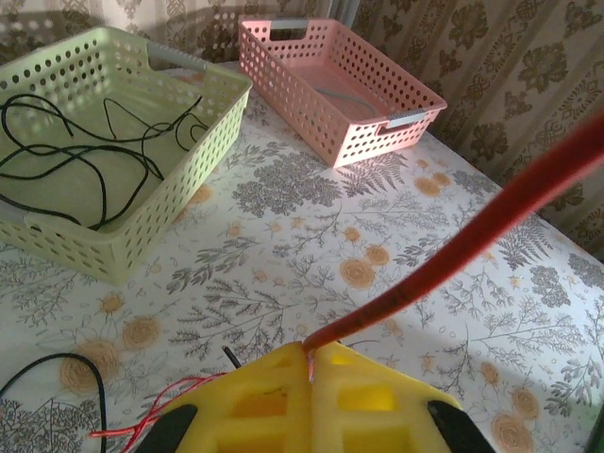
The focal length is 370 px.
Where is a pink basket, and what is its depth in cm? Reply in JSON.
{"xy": [357, 108], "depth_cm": 63.5}
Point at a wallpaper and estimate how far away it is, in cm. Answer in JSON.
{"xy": [516, 65], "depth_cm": 57.5}
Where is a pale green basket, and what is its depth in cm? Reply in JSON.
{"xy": [101, 63], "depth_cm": 47.3}
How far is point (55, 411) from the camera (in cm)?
25.4
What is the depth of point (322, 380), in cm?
7.1
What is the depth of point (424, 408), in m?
0.06
